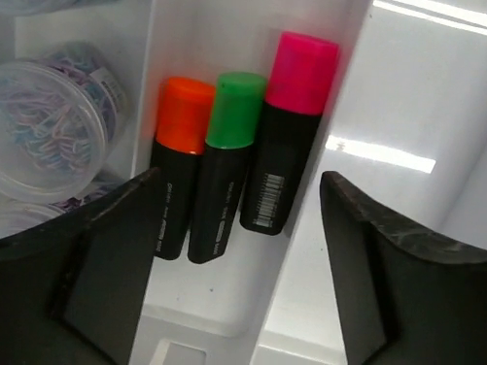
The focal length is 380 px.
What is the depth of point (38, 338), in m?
0.071
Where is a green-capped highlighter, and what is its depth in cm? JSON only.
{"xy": [239, 95], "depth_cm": 17.1}
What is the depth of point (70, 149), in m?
0.169
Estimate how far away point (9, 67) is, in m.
0.148
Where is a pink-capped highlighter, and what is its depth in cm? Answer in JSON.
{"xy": [306, 59], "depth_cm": 16.5}
